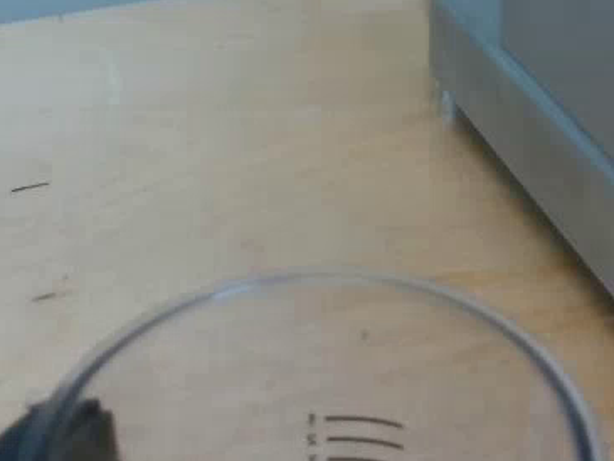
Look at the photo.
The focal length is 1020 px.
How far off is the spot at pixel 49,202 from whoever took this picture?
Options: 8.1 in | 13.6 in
13.6 in
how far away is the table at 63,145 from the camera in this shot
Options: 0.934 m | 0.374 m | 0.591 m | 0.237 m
0.374 m
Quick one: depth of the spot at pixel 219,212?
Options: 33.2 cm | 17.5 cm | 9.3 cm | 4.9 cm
33.2 cm
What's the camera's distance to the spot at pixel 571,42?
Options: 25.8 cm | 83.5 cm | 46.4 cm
25.8 cm
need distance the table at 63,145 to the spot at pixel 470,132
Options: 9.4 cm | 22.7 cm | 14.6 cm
14.6 cm
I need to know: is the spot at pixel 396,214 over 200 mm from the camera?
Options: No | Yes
Yes
